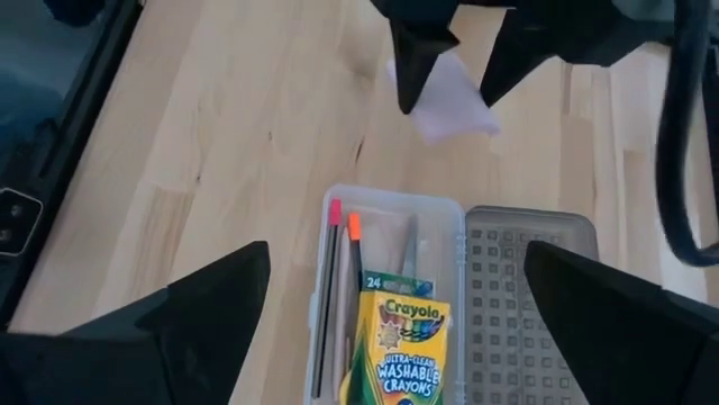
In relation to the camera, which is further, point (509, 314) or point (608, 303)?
point (509, 314)

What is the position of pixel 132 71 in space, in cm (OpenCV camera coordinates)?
(-21.3, -12.2, 32.8)

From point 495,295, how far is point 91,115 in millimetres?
402

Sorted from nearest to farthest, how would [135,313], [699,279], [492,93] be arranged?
[135,313] < [492,93] < [699,279]

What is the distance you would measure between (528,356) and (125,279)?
0.363m

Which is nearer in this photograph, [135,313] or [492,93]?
[135,313]

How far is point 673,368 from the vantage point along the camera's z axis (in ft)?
0.199

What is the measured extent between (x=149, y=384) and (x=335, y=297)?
25.7 cm

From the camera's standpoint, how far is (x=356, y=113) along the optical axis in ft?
1.237

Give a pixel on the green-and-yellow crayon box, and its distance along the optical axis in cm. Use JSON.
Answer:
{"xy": [400, 336], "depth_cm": 27.9}

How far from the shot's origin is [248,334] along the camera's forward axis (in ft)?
0.330

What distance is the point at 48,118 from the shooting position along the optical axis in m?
0.292

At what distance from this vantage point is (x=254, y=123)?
1.135 ft

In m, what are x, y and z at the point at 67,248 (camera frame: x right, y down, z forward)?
(-0.232, 0.034, 0.280)

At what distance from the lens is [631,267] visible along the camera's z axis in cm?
42.2

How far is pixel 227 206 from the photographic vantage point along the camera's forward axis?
319 mm

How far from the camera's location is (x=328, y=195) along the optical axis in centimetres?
34.2

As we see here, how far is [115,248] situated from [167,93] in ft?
0.476
